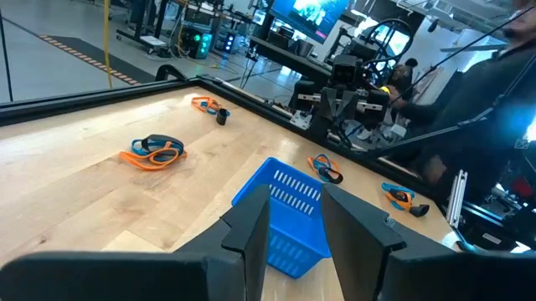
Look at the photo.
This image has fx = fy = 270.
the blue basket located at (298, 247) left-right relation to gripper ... right
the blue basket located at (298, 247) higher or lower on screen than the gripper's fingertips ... lower
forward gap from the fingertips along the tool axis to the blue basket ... 126 mm
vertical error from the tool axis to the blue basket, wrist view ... 126 mm down
